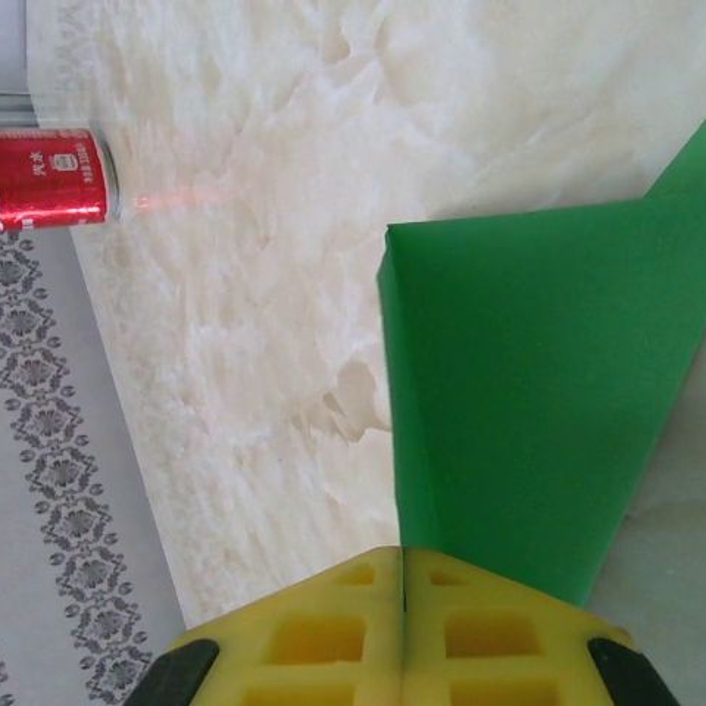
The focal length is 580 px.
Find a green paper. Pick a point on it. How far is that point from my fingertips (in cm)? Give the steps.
Where the fingertips would meet: pixel (399, 577), depth: about 9.3 cm
Green paper: pixel (544, 331), depth: about 11.5 cm
Ahead = object depth - fingertip depth = 11.5 - 9.3 = 2.2 cm
Right of the fingertips: about 2.9 cm
Down from the fingertips: about -4.1 cm
Straight-line distance = sqrt(ahead^2 + right^2 + down^2) = sqrt(2.2^2 + 2.9^2 + (-4.1)^2) = 5.5 cm
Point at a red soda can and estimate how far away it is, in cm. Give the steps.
Position in the image: (11, 177)
Opposite edges: (21, 128), (21, 228)
Size in pixels = 228 - 128 = 100 px
Physical size: about 6.4 cm
Distance = focal length * physical size / size in pixels = 580 * 6.4 / 100 = 37.1 cm
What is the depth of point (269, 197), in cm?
21.7
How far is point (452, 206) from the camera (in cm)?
13.9
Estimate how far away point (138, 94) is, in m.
0.32
